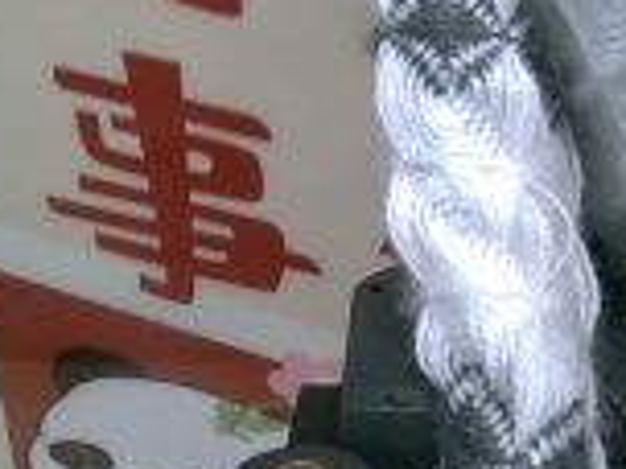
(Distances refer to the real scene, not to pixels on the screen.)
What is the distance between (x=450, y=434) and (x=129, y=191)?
83 millimetres

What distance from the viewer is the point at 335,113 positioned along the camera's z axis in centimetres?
11.8

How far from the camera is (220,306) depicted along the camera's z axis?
0.499 ft

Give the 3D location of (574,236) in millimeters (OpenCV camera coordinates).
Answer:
(23, 0, 76)

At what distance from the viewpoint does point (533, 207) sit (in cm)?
7.5

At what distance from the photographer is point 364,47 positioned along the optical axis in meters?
0.111

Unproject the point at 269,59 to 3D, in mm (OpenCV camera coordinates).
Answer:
(-5, -22, 118)

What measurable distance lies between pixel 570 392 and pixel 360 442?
0.063 ft

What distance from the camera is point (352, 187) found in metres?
0.125

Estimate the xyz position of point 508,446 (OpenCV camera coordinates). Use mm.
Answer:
(16, 17, 70)

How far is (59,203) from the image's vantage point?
153mm

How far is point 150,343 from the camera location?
0.547 feet

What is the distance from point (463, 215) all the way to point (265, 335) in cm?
8.2

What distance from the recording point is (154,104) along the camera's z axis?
0.131 metres

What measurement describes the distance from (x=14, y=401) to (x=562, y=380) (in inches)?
6.18

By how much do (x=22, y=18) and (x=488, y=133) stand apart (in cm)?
8.1

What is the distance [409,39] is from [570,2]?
0.014 meters

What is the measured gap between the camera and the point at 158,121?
0.132 m
